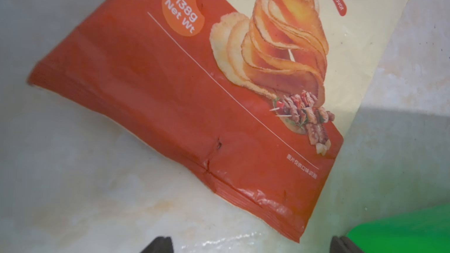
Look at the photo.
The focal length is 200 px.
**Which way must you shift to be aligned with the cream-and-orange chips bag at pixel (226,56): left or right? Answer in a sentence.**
To bring the tool in line with the cream-and-orange chips bag at pixel (226,56), nudge it left.

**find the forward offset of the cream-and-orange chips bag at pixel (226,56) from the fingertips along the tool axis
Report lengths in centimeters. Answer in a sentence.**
Along the gripper's pointing direction, the cream-and-orange chips bag at pixel (226,56) lies ahead of the fingertips by 7.4 centimeters.

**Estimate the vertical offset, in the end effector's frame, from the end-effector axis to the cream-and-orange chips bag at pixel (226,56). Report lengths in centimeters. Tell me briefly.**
Shift 6.9 centimeters up.

